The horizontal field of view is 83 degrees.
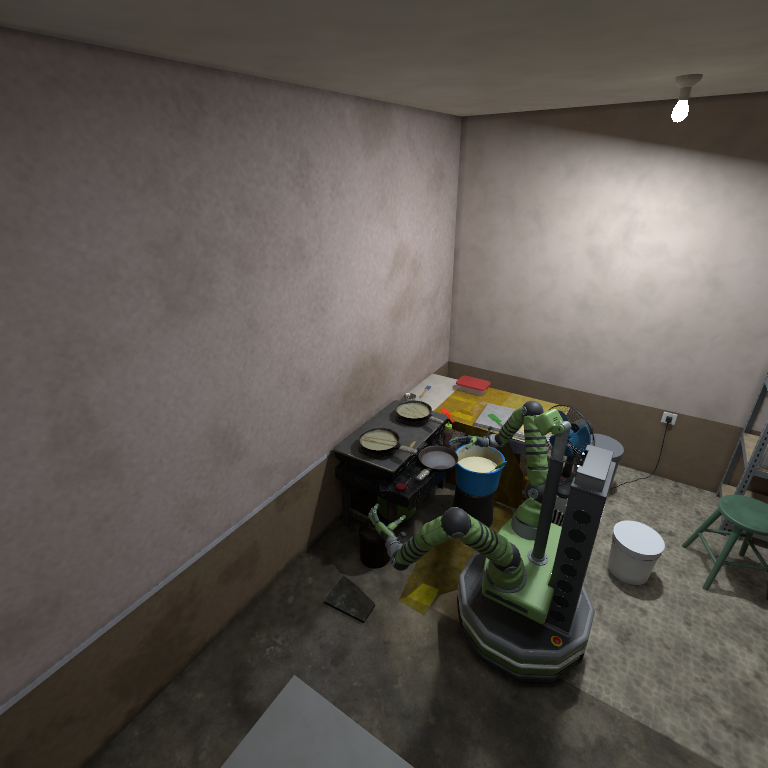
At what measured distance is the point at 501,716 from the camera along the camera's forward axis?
1.858 metres

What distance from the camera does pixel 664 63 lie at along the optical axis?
156.2 cm

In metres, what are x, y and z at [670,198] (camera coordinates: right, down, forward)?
(1.730, -1.120, 2.596)

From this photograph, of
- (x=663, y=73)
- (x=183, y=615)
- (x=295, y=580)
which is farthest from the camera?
(x=295, y=580)

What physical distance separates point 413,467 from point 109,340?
1.741 meters

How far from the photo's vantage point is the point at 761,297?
254.1 centimetres

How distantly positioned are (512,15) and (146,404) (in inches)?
63.85

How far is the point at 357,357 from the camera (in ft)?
8.752

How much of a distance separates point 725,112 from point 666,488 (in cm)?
238.9

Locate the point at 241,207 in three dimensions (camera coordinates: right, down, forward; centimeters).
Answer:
(-57.2, -70.8, 172.6)

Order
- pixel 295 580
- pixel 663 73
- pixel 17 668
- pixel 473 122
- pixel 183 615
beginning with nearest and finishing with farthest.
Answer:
pixel 17 668
pixel 663 73
pixel 183 615
pixel 295 580
pixel 473 122

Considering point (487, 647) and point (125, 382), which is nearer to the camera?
point (125, 382)

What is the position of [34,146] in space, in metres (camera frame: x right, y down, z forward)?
(-0.934, -0.635, 1.150)

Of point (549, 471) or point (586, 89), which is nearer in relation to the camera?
point (549, 471)

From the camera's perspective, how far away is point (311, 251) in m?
2.116

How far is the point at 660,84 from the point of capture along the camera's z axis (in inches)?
77.68

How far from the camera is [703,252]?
2609 millimetres

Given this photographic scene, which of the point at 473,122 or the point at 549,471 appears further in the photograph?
the point at 473,122

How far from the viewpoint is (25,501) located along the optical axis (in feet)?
4.354

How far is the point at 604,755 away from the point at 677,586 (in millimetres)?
1085

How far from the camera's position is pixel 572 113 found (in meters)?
2.701

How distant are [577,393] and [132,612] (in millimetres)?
3127

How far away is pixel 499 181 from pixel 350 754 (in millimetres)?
3247
